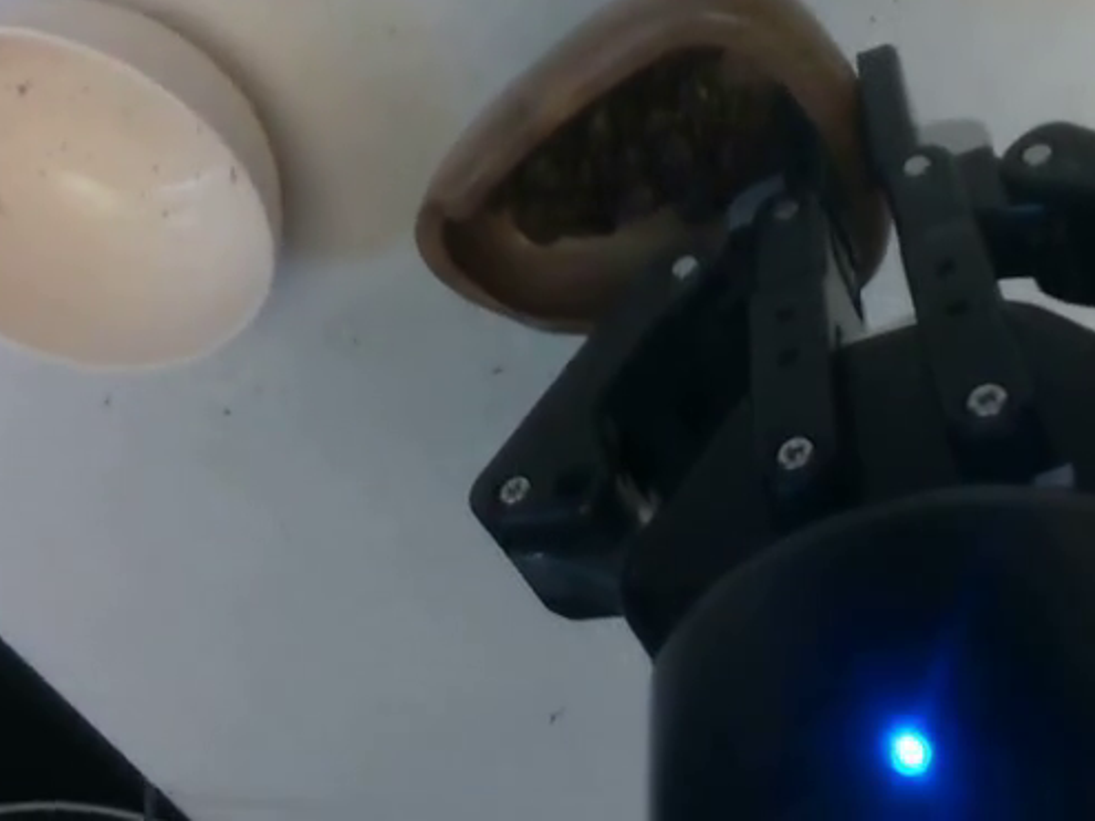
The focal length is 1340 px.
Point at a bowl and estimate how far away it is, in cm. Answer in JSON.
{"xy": [102, 189], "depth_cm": 43.6}
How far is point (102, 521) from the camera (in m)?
0.556
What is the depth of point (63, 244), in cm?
43.4
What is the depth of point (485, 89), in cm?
40.7
